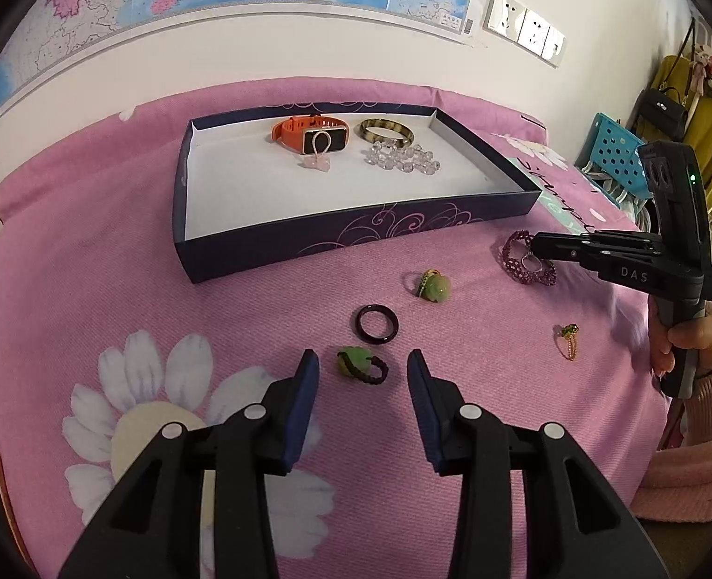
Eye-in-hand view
Check whether the distance from the camera to point x=526, y=357 exceeds 0.3 meters. Reply YES or NO. NO
Length of the straight line joining point x=476, y=123 and point x=518, y=497? Give it in m. 0.529 meters
Which is the far one, point x=557, y=299 or point x=476, y=123? point x=476, y=123
Depth ordering question: point x=499, y=423 in front of point x=532, y=262 relative to the camera? Reply YES or NO. YES
Who's farther from the camera here, point x=163, y=216 or point x=518, y=497? point x=163, y=216
